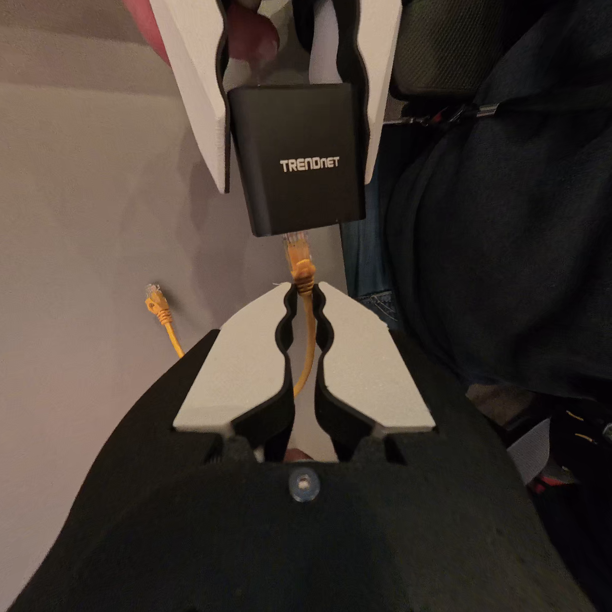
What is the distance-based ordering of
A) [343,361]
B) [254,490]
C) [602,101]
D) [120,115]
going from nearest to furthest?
[254,490]
[343,361]
[602,101]
[120,115]

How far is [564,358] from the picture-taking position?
0.719ft

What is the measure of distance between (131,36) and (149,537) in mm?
328

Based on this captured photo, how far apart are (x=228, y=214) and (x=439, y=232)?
8.48 inches

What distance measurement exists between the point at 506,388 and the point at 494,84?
6.228 ft

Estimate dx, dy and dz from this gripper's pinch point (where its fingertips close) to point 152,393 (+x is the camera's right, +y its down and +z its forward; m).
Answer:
(-0.043, 0.035, -0.072)

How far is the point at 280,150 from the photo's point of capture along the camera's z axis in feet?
0.320

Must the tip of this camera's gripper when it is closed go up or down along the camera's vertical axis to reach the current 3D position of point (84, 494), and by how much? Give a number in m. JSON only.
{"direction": "down", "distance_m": 0.048}

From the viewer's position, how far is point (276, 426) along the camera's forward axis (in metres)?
0.072

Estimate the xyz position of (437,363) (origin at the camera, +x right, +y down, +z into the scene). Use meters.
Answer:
(0.190, 0.083, 0.371)

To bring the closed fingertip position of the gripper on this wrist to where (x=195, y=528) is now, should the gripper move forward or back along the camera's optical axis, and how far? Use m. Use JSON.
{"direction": "back", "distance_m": 0.099}

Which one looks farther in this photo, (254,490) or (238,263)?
(238,263)

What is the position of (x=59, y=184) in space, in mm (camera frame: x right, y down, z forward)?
(-203, -100, 212)

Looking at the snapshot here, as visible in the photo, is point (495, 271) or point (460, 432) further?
point (495, 271)

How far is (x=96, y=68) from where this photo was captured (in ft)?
0.673

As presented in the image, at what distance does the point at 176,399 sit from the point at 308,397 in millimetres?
287

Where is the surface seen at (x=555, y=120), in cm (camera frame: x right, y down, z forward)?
(18.8, -14.0, 19.3)

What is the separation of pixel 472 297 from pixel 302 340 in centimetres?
18.8

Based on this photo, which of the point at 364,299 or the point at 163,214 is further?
the point at 364,299

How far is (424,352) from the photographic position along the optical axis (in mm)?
365

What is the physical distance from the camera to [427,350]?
1.184ft

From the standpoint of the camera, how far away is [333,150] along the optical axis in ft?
0.340

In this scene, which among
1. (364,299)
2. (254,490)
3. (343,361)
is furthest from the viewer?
(364,299)

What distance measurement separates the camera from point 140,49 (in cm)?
21.2

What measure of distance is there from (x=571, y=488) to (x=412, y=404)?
0.461 meters

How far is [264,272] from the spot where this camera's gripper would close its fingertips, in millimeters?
151

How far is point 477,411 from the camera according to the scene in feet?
0.216
